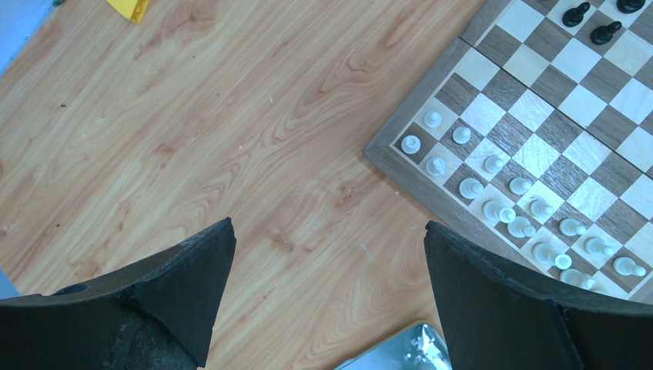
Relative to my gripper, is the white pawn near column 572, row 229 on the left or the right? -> Right.
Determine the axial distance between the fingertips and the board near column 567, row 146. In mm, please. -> Around 138 mm.
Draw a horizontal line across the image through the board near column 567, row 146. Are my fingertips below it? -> Yes.
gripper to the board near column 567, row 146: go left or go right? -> Right.
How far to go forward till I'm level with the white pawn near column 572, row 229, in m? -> Around 0.076 m.
